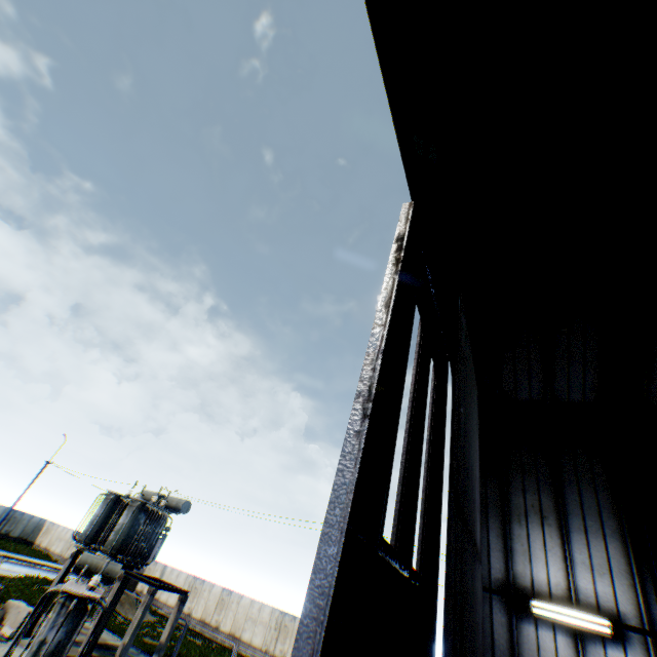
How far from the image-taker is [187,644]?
24891mm

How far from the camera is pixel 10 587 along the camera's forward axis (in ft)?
70.8

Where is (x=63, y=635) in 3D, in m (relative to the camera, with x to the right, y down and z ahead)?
(-9.17, 10.62, 11.35)

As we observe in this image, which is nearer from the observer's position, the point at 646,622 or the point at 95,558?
the point at 646,622

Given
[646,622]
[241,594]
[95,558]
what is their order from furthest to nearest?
[241,594]
[95,558]
[646,622]

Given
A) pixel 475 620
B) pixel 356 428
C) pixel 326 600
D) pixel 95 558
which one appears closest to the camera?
pixel 326 600

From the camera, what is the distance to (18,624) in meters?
16.1

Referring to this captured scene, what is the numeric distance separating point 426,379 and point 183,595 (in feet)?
59.6

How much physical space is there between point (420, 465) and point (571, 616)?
7.45m

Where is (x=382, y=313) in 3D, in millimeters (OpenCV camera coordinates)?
(721, -199, 4395)

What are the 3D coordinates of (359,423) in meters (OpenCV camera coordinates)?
(0.32, 0.98, 3.39)

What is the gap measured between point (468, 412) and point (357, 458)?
182 inches

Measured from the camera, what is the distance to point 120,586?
51.5ft

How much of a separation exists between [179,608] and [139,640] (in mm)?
10779

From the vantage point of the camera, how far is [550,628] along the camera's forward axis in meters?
8.66

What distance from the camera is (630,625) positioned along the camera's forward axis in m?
8.01

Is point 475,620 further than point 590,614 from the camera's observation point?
No

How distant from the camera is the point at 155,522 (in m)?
19.1

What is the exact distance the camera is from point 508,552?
968cm

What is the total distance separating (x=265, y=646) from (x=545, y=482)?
30.8 m

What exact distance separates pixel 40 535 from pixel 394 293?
65.9 metres

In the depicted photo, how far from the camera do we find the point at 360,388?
3.69m

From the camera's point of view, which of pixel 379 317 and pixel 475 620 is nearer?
pixel 379 317
